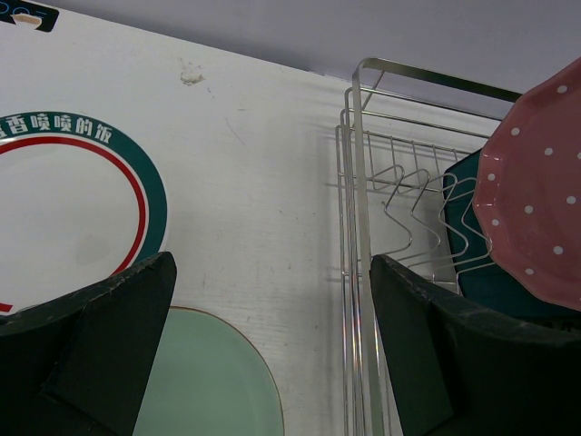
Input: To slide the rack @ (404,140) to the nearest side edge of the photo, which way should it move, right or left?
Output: right
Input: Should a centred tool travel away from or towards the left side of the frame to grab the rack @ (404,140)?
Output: away from
